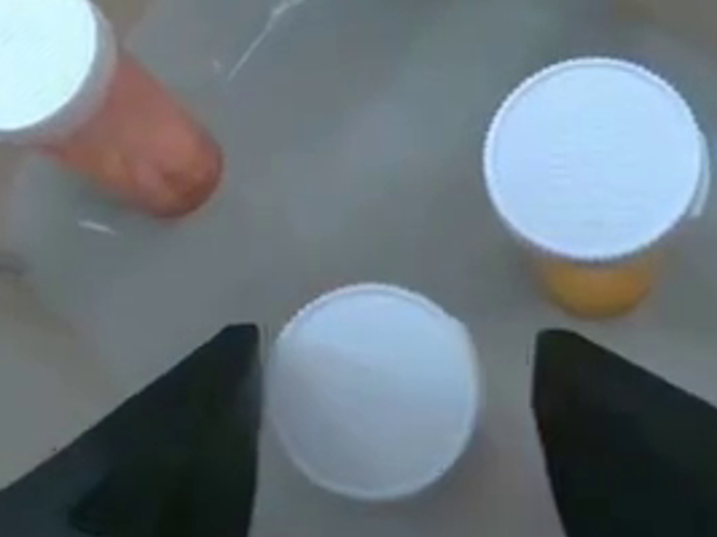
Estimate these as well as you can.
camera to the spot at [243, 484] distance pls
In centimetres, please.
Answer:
about 9.3 centimetres
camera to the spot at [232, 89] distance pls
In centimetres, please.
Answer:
about 19.3 centimetres
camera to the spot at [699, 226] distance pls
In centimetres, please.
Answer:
about 16.6 centimetres
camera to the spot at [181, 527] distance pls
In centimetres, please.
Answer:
about 7.0 centimetres
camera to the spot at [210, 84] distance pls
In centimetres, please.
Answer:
about 19.4 centimetres
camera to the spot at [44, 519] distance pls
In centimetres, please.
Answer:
about 6.1 centimetres
